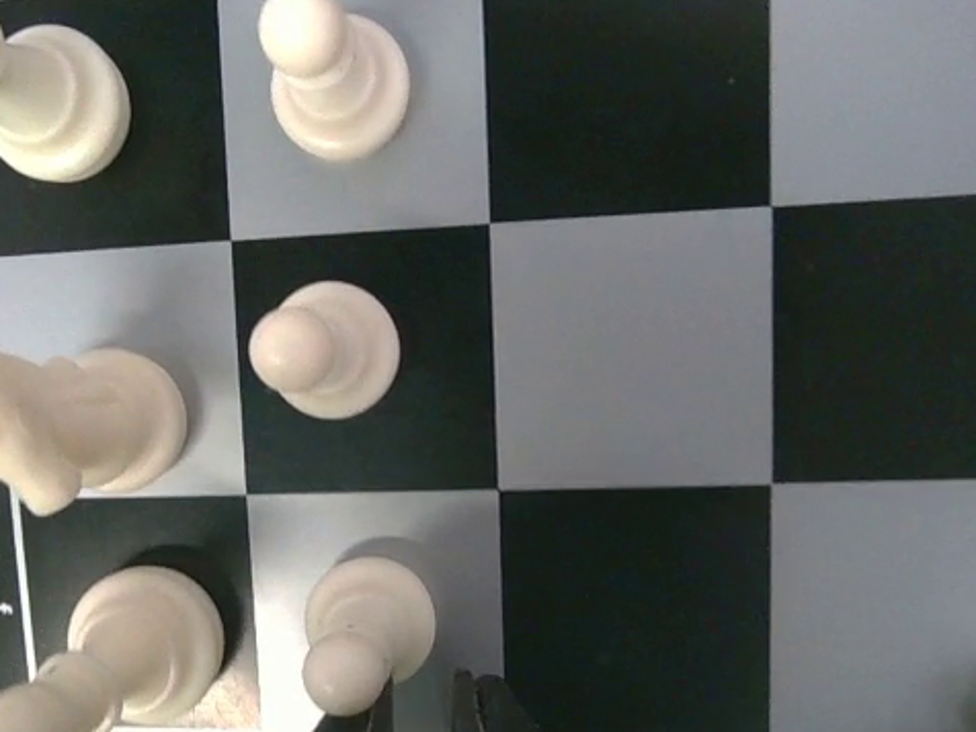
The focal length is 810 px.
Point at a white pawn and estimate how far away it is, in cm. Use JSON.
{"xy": [341, 68], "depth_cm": 7.8}
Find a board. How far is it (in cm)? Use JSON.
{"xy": [706, 226], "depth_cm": 9.1}
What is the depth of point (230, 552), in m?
0.102
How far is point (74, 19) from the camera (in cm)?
9.8
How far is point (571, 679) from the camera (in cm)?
9.8
